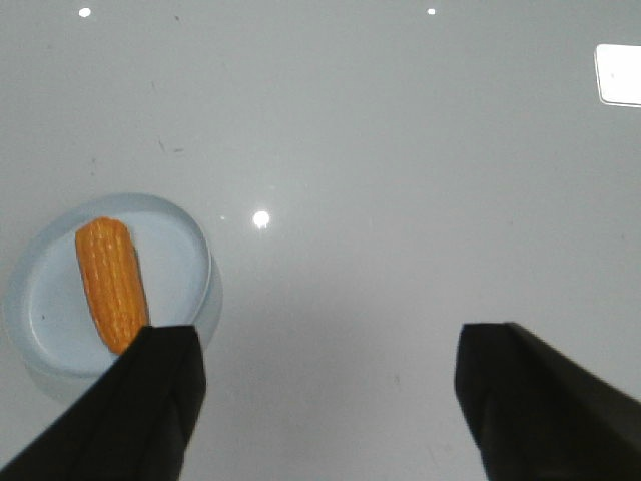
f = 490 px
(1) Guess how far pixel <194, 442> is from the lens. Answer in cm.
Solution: 39.3 centimeters
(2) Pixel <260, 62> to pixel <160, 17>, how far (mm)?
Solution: 157 millimeters
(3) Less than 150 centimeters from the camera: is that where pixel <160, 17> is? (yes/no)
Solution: yes
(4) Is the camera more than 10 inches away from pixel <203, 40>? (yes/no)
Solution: yes
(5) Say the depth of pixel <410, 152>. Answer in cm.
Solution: 51.5 centimeters
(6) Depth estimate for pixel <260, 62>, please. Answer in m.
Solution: 0.586 meters
